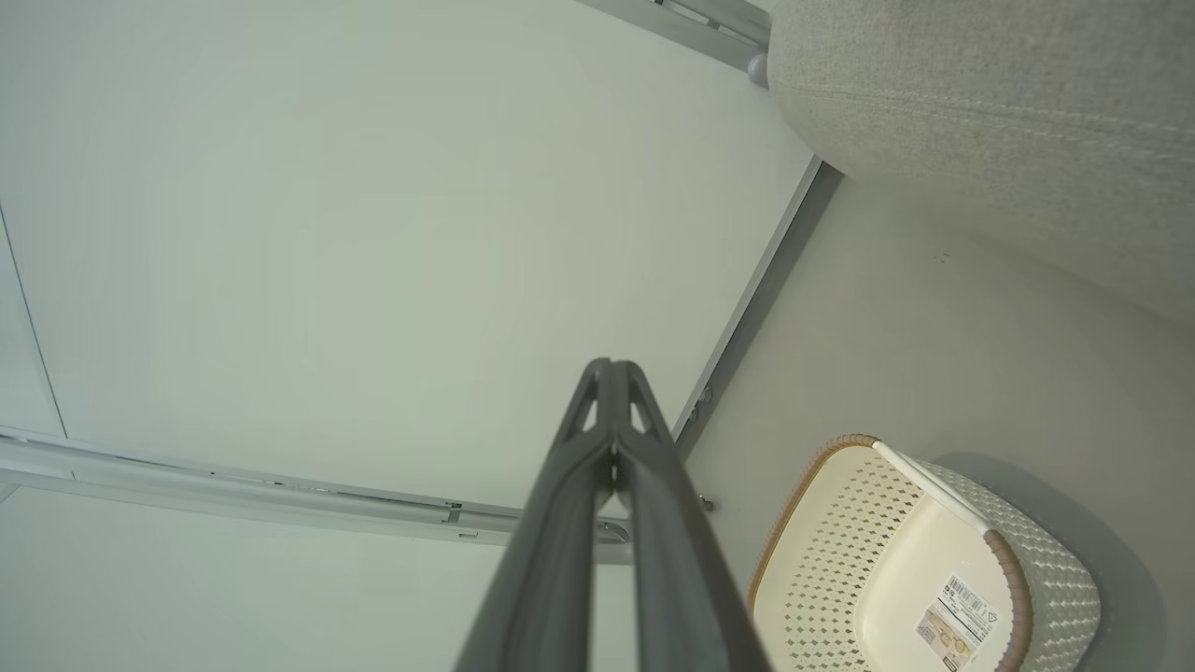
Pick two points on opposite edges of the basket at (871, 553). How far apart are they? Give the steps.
Physical size ~ 26.1 cm
Edge pixels: (763, 553), (1070, 553)
Size in the image = 1070 - 763 = 307 px
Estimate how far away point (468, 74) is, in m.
0.62
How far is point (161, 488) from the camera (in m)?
0.81
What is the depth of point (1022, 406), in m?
0.43
